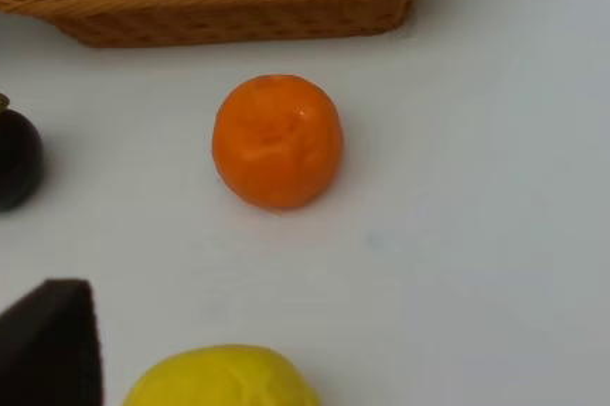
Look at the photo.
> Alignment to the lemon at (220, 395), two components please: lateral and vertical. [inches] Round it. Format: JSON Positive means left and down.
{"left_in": 2, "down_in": 7}
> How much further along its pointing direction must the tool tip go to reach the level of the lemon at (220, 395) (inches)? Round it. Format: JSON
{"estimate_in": 7}
